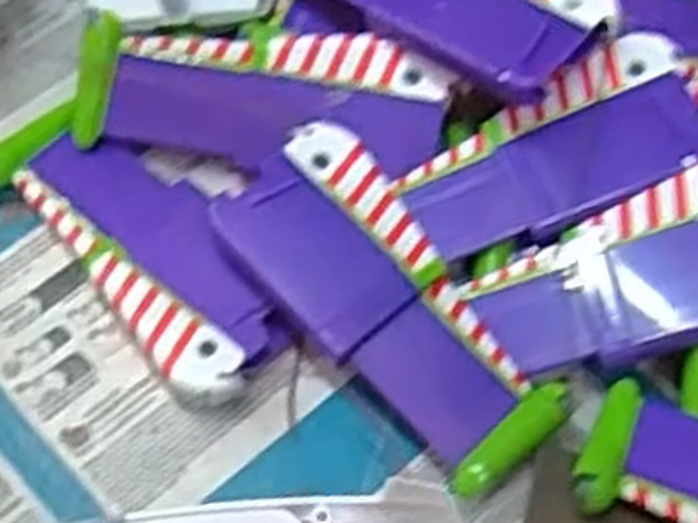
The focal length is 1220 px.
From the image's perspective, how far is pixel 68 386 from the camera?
1.235 feet

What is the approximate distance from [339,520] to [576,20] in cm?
17.7

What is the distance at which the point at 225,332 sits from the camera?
367 millimetres

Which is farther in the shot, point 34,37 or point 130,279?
point 34,37

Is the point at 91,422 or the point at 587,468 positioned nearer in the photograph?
the point at 587,468

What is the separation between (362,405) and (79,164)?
12.4 cm

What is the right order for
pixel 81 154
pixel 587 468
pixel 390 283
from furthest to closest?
pixel 81 154 → pixel 390 283 → pixel 587 468

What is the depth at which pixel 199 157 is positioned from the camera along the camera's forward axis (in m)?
0.411

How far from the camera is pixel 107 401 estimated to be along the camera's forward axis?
37.3cm

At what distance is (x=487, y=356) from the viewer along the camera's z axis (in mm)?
357

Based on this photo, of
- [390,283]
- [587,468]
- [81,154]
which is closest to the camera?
[587,468]

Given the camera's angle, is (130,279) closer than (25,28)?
Yes

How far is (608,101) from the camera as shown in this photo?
0.381 metres

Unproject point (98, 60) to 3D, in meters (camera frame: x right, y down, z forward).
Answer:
(-0.082, -0.066, 0.406)

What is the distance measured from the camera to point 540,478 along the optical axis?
34.2cm

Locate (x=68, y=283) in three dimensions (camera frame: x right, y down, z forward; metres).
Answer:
(-0.088, 0.007, 0.391)

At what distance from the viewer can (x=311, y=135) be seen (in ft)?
1.248

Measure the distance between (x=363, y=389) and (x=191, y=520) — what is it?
90mm

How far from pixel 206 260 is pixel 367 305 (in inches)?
2.12

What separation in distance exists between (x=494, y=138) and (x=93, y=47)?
0.136 metres

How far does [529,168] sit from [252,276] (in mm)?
93

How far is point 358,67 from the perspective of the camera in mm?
395

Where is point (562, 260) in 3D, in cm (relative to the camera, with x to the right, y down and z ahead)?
(6.5, 0.0, 36.7)
